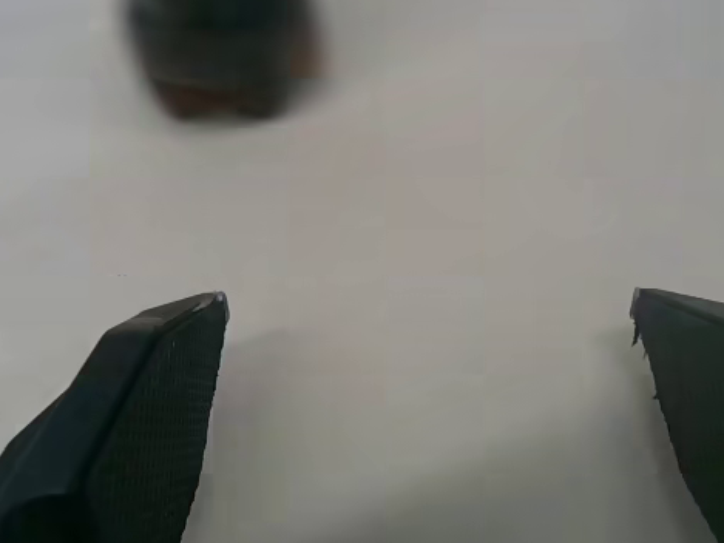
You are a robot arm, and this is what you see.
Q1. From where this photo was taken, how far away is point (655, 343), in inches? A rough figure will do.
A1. 4 in

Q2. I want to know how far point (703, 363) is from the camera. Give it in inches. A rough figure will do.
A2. 3 in

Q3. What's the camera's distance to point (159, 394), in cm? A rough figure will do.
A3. 7 cm

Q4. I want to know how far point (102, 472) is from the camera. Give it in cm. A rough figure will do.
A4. 6 cm

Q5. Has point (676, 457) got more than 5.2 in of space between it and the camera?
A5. no

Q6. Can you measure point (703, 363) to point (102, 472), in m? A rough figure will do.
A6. 0.07 m

